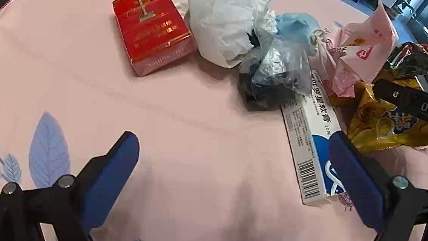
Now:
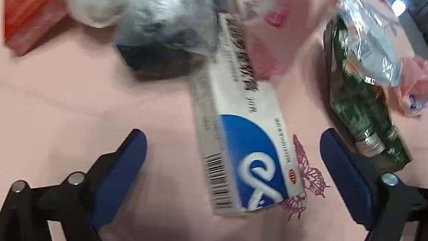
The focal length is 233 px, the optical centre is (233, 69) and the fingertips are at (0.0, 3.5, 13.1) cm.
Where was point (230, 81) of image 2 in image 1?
[315, 114]
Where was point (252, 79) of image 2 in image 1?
[326, 114]
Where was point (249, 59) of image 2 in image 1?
[323, 101]
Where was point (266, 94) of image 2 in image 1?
[335, 124]
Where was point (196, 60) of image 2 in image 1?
[295, 99]
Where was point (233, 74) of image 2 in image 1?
[316, 110]
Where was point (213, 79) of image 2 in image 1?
[305, 112]
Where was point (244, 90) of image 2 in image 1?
[323, 120]
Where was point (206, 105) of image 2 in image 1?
[300, 129]
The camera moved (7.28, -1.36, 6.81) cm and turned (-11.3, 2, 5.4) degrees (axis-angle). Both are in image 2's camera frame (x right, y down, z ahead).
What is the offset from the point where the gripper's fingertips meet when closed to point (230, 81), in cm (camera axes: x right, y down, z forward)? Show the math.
Same point in image 1: (315, 114)
Lens distortion: too large to triangulate
Depth by eye ≈ 14.2 cm
Right of the camera = (x − centre x) × depth / focal length = (230 − 233) × 14.2 / 233 = -0.2 cm
Down from the camera = (y − centre y) × depth / focal length = (81 − 69) × 14.2 / 233 = 0.7 cm
From the fingertips = (right, down, depth) − fingertips = (-0.2, 0.7, 14.2) − (0.0, 3.5, 13.1) = (-0.2, -2.8, 1.1) cm
Is that point where the fingertips would close? no
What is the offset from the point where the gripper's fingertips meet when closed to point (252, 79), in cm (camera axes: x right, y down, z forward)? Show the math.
Same point in image 1: (326, 114)
Lens distortion: too large to triangulate
Depth by eye ≈ 14.9 cm
Right of the camera = (x − centre x) × depth / focal length = (252 − 233) × 14.9 / 233 = 1.2 cm
Down from the camera = (y − centre y) × depth / focal length = (79 − 69) × 14.9 / 233 = 0.6 cm
From the fingertips = (right, down, depth) − fingertips = (1.2, 0.6, 14.9) − (0.0, 3.5, 13.1) = (1.2, -2.9, 1.8) cm
Is that point where the fingertips would close? no
